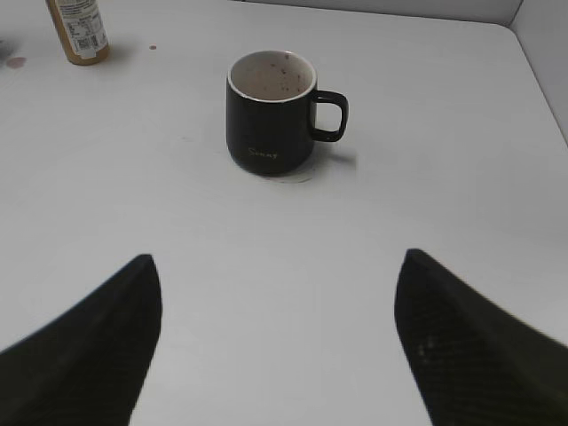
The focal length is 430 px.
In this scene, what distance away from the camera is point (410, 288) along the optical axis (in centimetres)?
11.1

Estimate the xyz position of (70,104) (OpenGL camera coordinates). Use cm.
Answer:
(-23.2, 10.0, -47.3)

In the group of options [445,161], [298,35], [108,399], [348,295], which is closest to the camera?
[108,399]

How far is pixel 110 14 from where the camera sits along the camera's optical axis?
597mm

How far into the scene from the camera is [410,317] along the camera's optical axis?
0.112 meters

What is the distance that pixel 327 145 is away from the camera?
45.1 centimetres

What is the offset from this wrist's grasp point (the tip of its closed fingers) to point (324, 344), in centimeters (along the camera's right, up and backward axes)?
(2.9, -8.3, -19.9)

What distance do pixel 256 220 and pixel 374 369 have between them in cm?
15.5

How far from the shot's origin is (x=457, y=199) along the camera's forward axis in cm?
41.3

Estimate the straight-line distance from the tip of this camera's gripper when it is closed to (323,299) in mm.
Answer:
229

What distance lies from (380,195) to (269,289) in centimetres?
14.3

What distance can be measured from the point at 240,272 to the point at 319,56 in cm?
32.5

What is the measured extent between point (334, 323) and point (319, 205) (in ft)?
0.369

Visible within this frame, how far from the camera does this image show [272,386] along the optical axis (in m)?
0.300

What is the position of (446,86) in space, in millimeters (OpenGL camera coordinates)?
(194, 133, -527)

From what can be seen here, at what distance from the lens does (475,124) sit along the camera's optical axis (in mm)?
484

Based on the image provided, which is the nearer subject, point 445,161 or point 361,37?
point 445,161

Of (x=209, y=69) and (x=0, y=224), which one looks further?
(x=209, y=69)

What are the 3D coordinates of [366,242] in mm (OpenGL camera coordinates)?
(70, -39, -377)

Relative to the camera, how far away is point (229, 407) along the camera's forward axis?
0.953 ft

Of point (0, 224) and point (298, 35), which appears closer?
point (0, 224)

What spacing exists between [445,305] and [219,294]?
10.54 inches

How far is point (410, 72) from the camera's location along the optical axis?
543 millimetres

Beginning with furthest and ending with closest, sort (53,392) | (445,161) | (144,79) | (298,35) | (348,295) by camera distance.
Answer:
(298,35), (144,79), (445,161), (348,295), (53,392)

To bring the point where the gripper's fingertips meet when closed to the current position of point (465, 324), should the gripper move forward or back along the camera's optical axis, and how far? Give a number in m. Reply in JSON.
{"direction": "back", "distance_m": 0.037}

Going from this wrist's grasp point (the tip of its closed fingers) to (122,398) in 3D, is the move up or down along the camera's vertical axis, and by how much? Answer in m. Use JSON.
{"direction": "down", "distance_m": 0.018}

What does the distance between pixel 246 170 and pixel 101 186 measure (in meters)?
0.133
